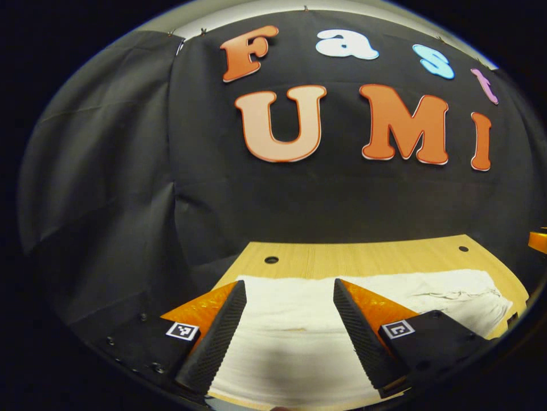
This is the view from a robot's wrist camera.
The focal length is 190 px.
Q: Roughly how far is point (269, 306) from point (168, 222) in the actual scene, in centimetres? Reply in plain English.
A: The estimated distance from point (168, 222) to point (269, 306) is 57.7 cm.
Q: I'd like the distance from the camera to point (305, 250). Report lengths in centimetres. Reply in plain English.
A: The range from the camera to point (305, 250) is 71.8 cm.
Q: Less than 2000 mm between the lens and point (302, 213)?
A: Yes.
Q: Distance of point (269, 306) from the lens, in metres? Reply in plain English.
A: Point (269, 306) has a depth from the camera of 0.402 m.
